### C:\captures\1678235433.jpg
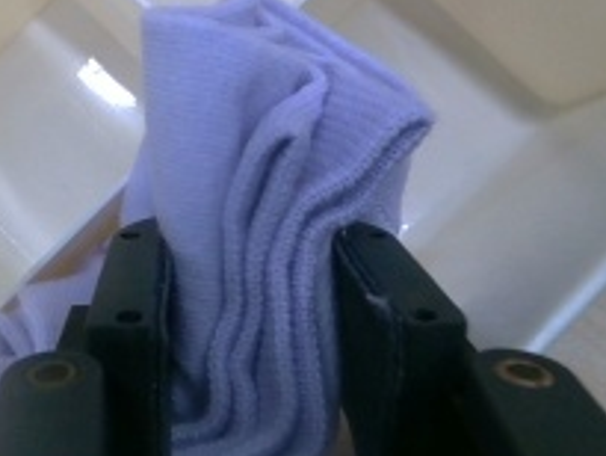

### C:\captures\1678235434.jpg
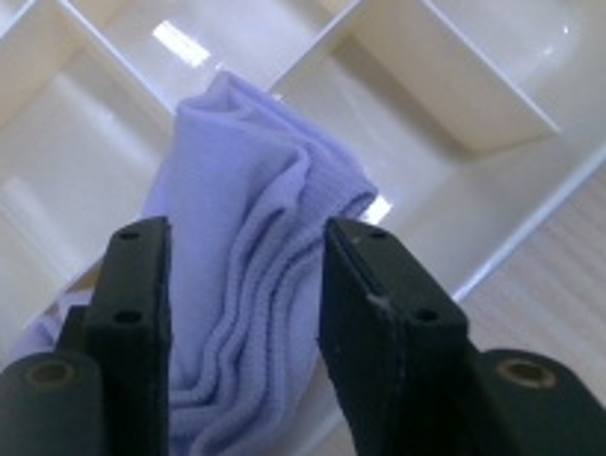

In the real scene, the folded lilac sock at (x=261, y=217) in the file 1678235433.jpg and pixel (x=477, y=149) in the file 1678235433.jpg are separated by 3.5 in, point to point.
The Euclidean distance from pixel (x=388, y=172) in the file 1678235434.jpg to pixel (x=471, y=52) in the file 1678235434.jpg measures 2.1 in.
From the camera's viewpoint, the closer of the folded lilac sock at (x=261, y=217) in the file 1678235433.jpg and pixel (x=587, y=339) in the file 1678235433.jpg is the folded lilac sock at (x=261, y=217) in the file 1678235433.jpg.
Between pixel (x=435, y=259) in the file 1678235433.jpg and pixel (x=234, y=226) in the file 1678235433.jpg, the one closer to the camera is pixel (x=234, y=226) in the file 1678235433.jpg.
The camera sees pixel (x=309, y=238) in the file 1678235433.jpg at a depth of 3.7 in.
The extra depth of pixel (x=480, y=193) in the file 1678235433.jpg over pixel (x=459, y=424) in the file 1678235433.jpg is 3.5 in.
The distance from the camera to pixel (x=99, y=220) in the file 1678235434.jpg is 7.7 in.
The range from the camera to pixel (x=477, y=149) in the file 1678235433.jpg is 6.6 in.
